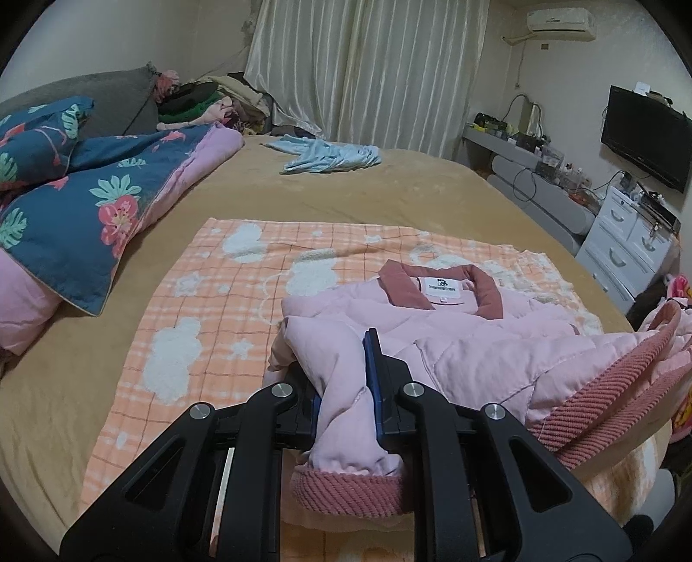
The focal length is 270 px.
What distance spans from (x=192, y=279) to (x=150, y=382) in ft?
0.708

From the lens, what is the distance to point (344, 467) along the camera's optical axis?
6.1cm

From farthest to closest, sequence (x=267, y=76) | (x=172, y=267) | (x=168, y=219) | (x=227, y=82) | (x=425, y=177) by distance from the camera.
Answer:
(x=267, y=76) > (x=227, y=82) > (x=425, y=177) > (x=168, y=219) > (x=172, y=267)

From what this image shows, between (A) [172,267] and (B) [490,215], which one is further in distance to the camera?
(B) [490,215]

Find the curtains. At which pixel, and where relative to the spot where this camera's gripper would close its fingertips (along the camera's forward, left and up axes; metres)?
[368,69], offset (1.805, -0.212, 1.951)

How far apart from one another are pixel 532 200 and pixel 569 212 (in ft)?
1.206

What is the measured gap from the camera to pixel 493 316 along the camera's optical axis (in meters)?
0.408

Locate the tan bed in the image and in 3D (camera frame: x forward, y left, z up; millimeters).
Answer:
(389,190), at (882, -152, 294)

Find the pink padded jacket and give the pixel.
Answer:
(467, 346)

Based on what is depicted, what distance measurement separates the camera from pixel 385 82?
6.632ft

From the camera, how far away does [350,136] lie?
237.0 centimetres

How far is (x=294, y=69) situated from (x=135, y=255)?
232.2 cm

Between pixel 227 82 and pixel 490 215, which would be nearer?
pixel 490 215

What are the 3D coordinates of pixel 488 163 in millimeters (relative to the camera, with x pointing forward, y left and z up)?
(2265, -1463, 1141)

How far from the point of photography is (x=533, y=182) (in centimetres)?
151.7

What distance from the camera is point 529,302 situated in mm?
454

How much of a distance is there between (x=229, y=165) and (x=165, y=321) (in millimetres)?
817

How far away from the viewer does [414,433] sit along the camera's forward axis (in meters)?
0.064

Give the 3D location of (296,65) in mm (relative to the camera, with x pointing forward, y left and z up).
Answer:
(1845, 453, 1924)

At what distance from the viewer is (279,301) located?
0.425 meters

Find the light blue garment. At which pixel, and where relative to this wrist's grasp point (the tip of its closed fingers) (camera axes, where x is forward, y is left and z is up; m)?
(333,156), offset (0.882, 0.050, 0.521)

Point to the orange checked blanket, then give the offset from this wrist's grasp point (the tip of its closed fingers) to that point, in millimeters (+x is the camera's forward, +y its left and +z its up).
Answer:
(207, 311), offset (253, 220, -24)
